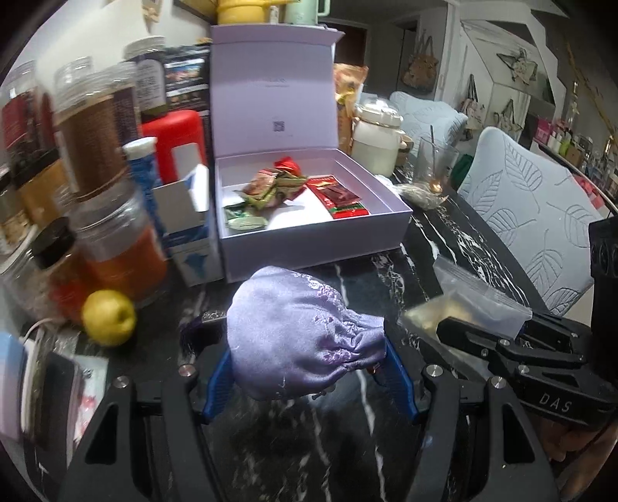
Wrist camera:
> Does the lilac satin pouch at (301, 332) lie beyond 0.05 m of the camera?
Yes
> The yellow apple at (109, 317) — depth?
~0.146 m
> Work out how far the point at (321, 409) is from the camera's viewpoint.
~0.158 m
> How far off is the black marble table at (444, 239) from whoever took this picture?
~0.328 m
